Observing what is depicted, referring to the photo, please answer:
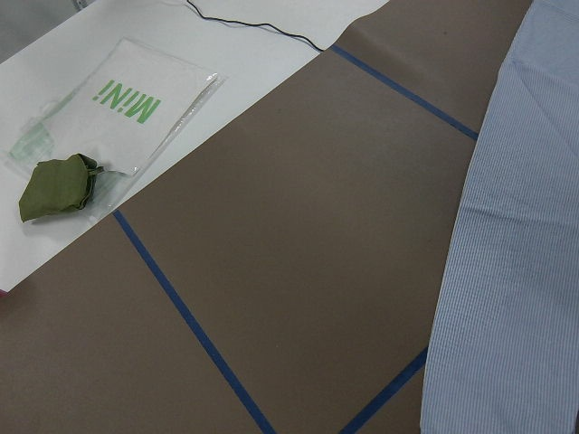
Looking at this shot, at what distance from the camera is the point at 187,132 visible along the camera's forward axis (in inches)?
29.98

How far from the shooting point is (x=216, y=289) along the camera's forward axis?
490 millimetres

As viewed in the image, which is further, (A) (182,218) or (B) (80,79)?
(B) (80,79)

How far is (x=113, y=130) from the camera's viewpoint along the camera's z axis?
79.9cm

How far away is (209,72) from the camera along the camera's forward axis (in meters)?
0.825

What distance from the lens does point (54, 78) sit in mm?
915

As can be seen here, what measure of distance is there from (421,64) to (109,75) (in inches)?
25.10

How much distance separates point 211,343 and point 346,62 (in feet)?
1.426

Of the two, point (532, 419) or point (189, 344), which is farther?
point (189, 344)

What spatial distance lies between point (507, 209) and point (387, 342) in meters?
0.200

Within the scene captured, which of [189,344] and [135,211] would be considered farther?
[135,211]

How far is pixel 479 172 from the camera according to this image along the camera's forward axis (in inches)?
19.41

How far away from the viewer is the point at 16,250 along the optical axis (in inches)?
27.54

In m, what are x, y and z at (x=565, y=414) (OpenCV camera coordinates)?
(0.242, 0.171, 0.366)

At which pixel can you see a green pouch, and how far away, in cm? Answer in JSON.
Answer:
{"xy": [59, 185], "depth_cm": 70.8}

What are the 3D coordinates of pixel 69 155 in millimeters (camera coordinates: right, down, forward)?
(-415, -120, 789)

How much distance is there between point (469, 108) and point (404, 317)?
28.9 cm

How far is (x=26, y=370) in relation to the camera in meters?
0.489
